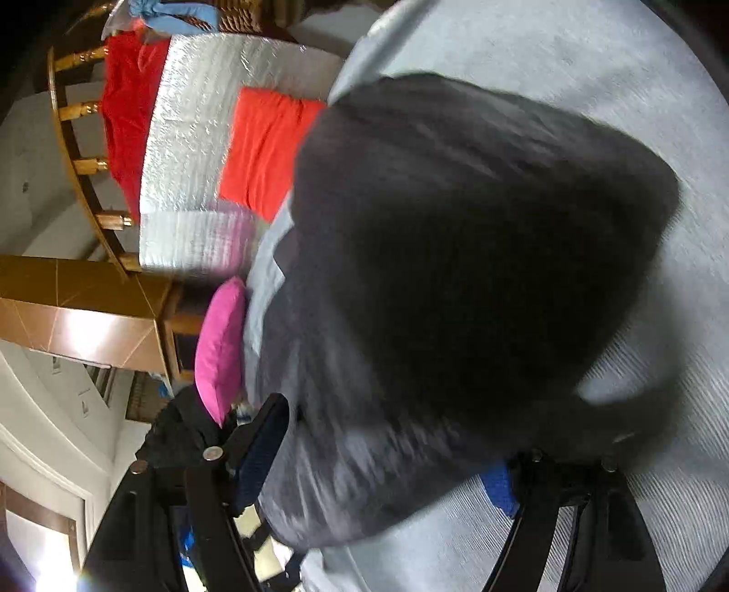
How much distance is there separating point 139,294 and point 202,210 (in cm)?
49.6

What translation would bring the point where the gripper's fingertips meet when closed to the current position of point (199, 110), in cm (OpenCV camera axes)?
(-56.1, -72.8, 46.3)

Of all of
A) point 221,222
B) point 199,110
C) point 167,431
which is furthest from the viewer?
point 221,222

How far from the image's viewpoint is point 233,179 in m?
0.764

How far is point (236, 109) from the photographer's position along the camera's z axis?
625 mm

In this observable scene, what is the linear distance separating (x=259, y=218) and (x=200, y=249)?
11.13 inches

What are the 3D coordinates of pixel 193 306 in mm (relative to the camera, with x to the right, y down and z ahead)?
(-747, -61, 1018)

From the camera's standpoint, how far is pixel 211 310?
71.5cm

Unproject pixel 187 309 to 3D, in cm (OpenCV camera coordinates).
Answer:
(-76.3, -4.5, 99.0)

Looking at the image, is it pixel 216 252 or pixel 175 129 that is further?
pixel 216 252

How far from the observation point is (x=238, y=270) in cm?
111.4

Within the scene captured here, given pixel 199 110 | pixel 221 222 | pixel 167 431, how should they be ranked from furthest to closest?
pixel 221 222
pixel 167 431
pixel 199 110

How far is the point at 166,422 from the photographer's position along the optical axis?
2.574ft

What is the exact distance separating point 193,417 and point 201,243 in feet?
2.192

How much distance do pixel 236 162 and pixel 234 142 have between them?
0.070m

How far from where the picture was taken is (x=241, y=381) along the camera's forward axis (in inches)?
31.14

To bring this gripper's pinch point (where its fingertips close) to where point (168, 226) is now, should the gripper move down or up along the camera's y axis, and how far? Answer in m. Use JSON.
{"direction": "up", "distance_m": 0.404}

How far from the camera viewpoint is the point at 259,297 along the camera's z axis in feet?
2.157

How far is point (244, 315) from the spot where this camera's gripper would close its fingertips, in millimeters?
667

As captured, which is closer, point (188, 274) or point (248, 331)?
point (248, 331)

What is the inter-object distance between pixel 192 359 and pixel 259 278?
73.6 cm

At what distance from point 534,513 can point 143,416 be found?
543.1 centimetres

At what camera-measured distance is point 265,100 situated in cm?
59.1

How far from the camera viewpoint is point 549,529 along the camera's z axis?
41 mm

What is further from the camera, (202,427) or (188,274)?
(188,274)

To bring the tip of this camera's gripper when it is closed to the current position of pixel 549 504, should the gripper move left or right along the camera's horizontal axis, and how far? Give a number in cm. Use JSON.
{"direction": "right", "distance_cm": 4.4}

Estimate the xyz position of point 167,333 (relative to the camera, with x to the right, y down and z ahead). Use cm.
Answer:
(-83.5, 5.3, 93.7)
